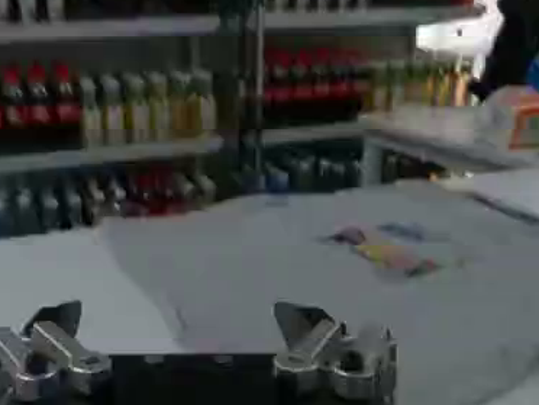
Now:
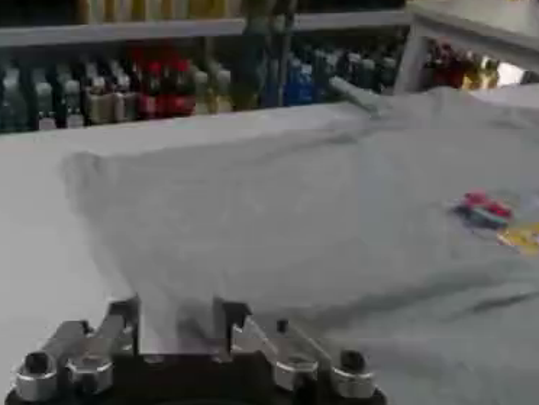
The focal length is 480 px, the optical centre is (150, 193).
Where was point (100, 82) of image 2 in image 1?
[100, 195]
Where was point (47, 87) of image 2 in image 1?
[54, 202]
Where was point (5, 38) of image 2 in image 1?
[19, 164]
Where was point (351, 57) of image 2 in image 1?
[322, 163]
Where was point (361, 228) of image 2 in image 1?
[241, 293]
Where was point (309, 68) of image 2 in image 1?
[285, 175]
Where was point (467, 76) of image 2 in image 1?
[434, 174]
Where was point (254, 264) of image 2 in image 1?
[157, 318]
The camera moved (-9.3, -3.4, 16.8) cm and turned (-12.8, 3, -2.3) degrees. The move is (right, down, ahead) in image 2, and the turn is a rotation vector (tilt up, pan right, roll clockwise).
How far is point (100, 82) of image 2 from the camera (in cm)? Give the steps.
Same point in image 1: (100, 195)
Lens distortion: small
Without the rotation = (100, 195) rotated by (12.8, -3, 2.3) degrees = (75, 83)
Shift in x = 75 - 100 = -25 px
Pixels from centre = 75 - 150 = -75 px
Depth = (focal length * move right - pixels from centre * move ahead) / shift = (480 * (-9.3) - (-75) * 16.8) / (-25) = (-4464 - (-1260)) / (-25) = -3204 / (-25) = 128.2 cm
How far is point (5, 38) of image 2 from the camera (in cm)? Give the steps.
Same point in image 1: (19, 164)
Lens distortion: small
Without the rotation = (19, 164) rotated by (12.8, -3, 2.3) degrees = (-11, 45)
Shift in x = -11 - 5 = -16 px
Pixels from centre = -11 - 150 = -161 px
Depth = (focal length * move right - pixels from centre * move ahead) / shift = (480 * (-9.3) - (-161) * 16.8) / (-16) = (-4464 - (-2704.8)) / (-16) = -1759.2 / (-16) = 110.0 cm
